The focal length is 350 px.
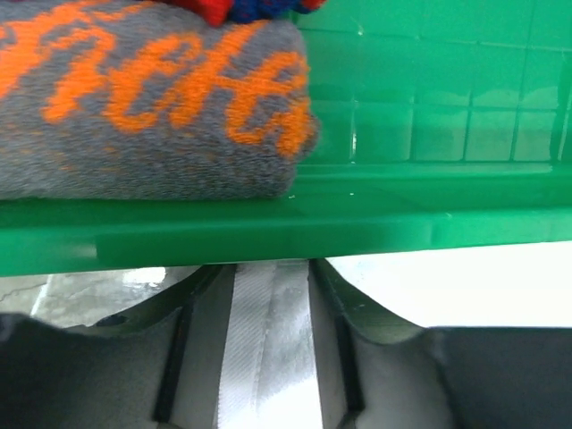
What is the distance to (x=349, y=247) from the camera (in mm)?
95

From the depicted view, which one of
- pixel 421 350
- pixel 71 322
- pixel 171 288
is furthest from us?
pixel 71 322

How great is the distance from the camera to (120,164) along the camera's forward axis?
0.278 feet

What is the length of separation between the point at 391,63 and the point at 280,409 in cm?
17.3

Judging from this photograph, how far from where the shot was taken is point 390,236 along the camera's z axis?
97 mm

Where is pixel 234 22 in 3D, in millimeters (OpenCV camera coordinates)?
(-13, -51, 91)

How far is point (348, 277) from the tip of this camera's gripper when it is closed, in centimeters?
4.2

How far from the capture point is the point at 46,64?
0.077 metres

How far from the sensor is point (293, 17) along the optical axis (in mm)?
135

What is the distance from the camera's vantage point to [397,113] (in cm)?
15.3

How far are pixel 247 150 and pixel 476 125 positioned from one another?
0.414 feet

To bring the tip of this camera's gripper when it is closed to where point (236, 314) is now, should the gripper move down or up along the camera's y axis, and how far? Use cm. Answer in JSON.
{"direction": "down", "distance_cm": 2.7}

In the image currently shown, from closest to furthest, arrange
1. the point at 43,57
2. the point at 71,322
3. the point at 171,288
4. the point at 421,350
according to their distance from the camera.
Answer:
the point at 421,350
the point at 43,57
the point at 171,288
the point at 71,322

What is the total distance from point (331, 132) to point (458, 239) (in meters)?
0.071

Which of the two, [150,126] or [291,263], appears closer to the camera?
[150,126]

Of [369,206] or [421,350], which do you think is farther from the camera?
[369,206]

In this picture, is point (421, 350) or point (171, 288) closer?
point (421, 350)

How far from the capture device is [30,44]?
0.077m

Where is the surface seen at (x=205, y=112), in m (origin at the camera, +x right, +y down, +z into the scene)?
(-0.019, -0.025, 0.084)

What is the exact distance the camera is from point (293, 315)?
166mm

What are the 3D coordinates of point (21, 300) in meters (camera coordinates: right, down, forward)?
(-0.106, 0.034, 0.140)

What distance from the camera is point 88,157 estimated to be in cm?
8.3

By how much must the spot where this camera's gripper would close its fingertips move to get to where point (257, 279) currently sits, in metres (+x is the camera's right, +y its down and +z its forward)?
(-0.006, 0.011, 0.009)

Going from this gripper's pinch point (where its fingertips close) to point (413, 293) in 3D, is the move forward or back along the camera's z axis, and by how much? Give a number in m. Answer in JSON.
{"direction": "forward", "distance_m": 0.028}

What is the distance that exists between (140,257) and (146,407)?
3.4 cm

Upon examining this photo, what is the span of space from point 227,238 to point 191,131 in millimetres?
27
